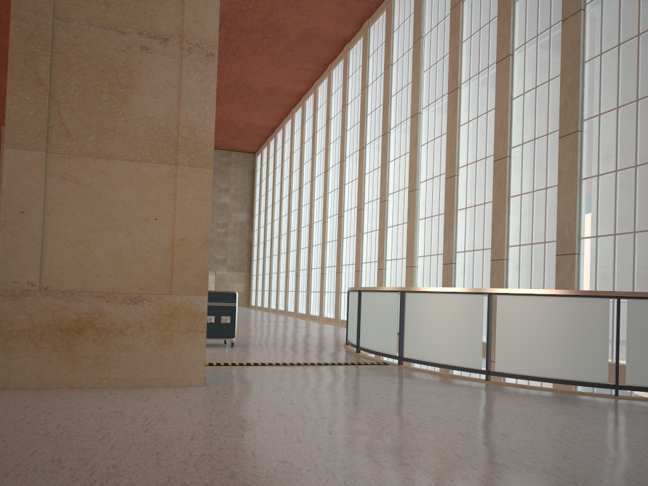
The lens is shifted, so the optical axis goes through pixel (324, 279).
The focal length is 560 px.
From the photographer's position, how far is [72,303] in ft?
27.7

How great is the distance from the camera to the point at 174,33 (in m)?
8.98

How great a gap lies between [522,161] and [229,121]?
38722 millimetres

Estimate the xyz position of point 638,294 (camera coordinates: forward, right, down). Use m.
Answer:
(9.24, 5.19, 0.25)

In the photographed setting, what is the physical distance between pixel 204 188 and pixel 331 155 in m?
29.7

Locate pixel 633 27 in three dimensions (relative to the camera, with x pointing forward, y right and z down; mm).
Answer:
(14431, 7967, -6499)

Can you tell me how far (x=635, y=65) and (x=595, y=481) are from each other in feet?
43.1

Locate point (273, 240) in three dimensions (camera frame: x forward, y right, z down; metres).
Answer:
(53.56, -4.87, -3.72)

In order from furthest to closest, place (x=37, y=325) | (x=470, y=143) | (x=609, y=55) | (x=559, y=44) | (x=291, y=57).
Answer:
(x=291, y=57) > (x=470, y=143) > (x=559, y=44) > (x=609, y=55) > (x=37, y=325)

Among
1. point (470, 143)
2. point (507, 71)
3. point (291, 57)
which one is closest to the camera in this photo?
point (507, 71)

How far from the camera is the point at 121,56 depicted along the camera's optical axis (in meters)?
8.73

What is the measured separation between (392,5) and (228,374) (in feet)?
81.6

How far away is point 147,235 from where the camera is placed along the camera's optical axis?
881cm

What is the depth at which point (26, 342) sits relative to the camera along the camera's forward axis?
27.0ft

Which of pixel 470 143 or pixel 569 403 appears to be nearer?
pixel 569 403

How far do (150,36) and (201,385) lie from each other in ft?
18.4

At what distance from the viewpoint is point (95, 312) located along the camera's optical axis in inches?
336

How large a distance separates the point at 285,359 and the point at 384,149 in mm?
18494

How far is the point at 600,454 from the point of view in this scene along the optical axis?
574cm

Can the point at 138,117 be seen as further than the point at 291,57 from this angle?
No

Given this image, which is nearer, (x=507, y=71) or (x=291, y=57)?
(x=507, y=71)

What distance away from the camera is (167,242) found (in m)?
8.90

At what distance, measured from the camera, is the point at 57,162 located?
8431 millimetres
